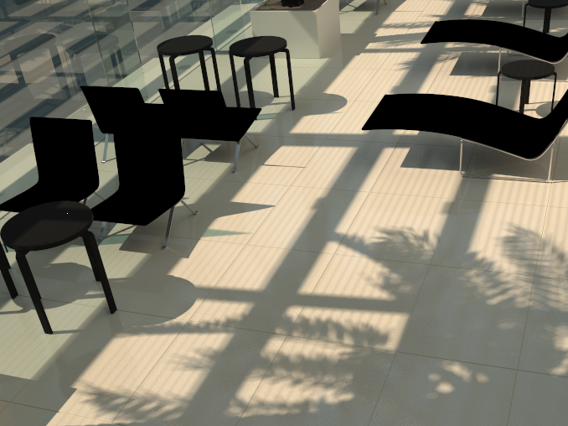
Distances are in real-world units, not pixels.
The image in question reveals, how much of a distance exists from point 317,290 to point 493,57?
5.66m

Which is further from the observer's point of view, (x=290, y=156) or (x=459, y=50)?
(x=459, y=50)

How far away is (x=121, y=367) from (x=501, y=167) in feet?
13.8

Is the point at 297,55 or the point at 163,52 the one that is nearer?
the point at 163,52

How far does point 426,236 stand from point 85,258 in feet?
9.93

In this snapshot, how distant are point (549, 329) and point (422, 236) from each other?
1.57m

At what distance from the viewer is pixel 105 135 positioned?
903 centimetres

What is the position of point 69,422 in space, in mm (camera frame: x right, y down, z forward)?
(-1429, 1382, 4745)

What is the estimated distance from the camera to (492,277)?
567cm

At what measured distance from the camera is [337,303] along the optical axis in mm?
5586

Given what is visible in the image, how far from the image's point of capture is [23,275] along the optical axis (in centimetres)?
540

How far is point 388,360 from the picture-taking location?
16.2 feet

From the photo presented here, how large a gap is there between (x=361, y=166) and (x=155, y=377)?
349cm

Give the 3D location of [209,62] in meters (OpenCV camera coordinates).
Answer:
(-1.09, -2.16, 11.18)

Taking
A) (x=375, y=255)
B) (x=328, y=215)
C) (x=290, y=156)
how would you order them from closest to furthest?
(x=375, y=255)
(x=328, y=215)
(x=290, y=156)

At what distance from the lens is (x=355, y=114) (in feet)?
29.1

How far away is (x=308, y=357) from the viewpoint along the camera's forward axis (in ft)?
16.6

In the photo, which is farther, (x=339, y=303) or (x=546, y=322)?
(x=339, y=303)

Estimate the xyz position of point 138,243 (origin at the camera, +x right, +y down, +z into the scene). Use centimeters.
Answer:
(-132, 29, 673)

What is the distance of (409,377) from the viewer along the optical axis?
4762mm

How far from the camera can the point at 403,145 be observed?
797cm

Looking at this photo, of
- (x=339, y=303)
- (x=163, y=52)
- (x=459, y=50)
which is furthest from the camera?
(x=459, y=50)

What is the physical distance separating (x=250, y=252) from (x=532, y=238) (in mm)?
2398
